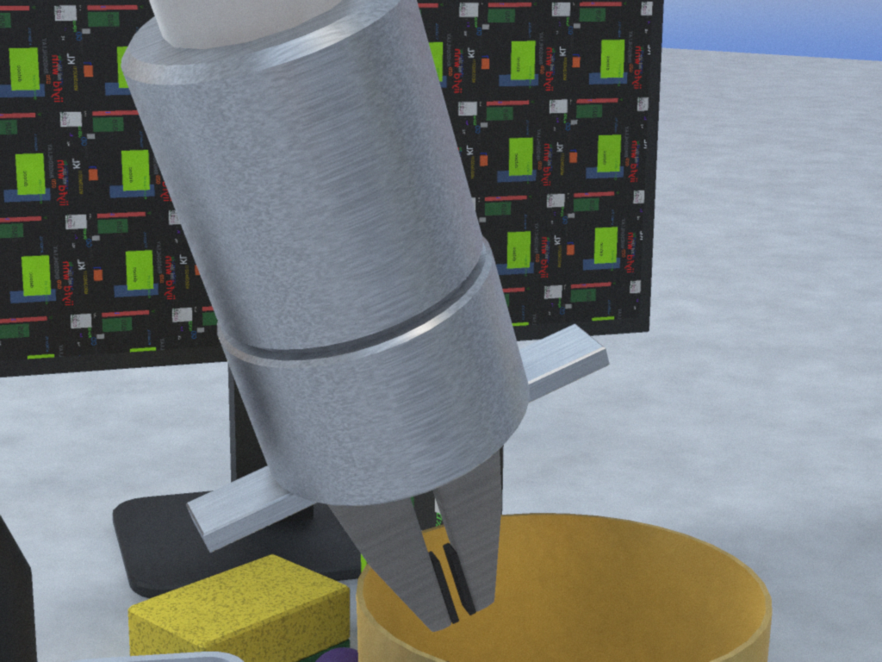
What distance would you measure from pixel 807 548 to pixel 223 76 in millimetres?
874

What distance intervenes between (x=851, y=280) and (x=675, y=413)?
0.622 meters

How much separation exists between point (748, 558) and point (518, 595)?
285 millimetres

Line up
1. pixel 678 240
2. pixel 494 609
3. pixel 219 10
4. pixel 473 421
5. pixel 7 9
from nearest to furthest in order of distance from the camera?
1. pixel 219 10
2. pixel 473 421
3. pixel 494 609
4. pixel 7 9
5. pixel 678 240

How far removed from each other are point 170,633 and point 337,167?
0.605 meters

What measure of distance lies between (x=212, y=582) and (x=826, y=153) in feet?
7.497

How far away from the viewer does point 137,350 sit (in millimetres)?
1053

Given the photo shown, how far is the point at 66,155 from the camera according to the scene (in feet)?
3.309

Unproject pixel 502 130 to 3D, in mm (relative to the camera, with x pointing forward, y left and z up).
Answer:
(1090, -43, 139)

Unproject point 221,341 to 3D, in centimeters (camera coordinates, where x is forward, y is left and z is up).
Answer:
(37.4, 5.2, -0.3)

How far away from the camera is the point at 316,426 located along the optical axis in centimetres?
36.2

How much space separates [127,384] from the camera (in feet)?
4.882

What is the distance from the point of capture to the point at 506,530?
0.856 metres

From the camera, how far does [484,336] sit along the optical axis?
1.204 ft

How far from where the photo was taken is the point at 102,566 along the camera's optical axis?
1.071 m

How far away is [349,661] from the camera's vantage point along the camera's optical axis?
33.66 inches

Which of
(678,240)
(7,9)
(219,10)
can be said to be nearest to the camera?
(219,10)

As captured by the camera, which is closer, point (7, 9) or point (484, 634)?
point (484, 634)

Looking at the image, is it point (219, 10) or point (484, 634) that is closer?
point (219, 10)

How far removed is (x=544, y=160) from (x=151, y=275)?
0.932 feet

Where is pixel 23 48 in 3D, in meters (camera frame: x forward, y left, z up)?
(0.985, 0.261, 0.177)

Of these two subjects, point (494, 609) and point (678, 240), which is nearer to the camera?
point (494, 609)

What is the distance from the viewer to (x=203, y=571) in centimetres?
103.9
